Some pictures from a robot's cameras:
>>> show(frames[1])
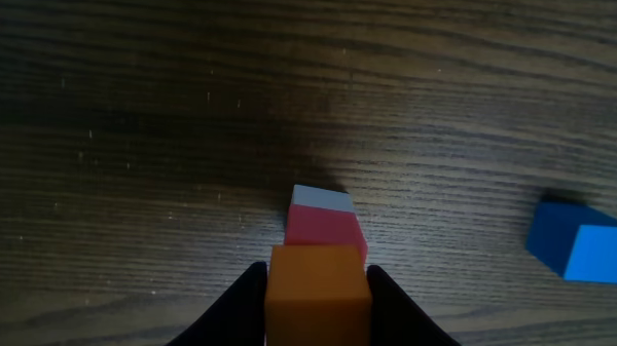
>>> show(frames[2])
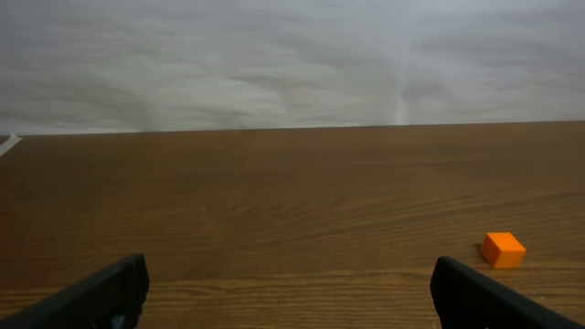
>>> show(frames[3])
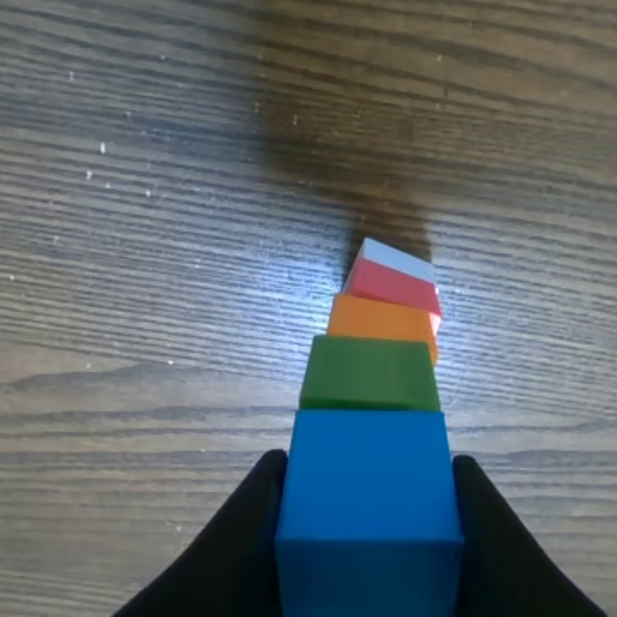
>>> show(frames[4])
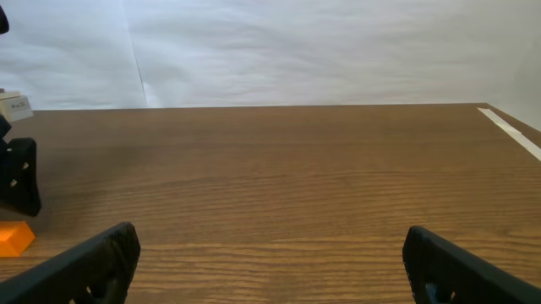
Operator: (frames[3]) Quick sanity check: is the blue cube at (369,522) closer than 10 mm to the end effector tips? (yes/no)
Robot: no
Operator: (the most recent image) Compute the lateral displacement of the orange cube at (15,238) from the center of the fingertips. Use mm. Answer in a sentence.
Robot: The left/right gap between the gripper fingers and the orange cube at (15,238) measures 272 mm to the left.
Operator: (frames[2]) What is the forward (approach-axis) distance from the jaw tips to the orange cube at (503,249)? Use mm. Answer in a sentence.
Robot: The fingertips would draw level with the orange cube at (503,249) after a forward move of 173 mm.
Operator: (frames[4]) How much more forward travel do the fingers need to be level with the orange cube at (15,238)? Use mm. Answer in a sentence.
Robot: The along-axis distance from the fingertips to the orange cube at (15,238) works out to 136 mm.
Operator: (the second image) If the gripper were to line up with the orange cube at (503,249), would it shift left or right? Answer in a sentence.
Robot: To reach the orange cube at (503,249), the hand has to go right.
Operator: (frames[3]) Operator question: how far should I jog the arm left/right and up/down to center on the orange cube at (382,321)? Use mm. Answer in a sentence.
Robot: To face the orange cube at (382,321) head-on, the hand should translate 4 mm to the right and 4 mm up.
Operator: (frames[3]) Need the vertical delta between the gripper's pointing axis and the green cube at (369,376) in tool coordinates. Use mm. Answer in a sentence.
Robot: Seen from the wrist camera, the green cube at (369,376) sits off the gripper axis vertically, at 10 mm up.
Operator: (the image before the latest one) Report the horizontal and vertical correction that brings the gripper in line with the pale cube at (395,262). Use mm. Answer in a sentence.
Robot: The horizontal and vertical correction to target the pale cube at (395,262) is 9 mm to the right and 1 mm up.
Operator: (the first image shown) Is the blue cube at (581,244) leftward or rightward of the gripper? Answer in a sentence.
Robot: For alignment with the blue cube at (581,244), the direction of travel is right.
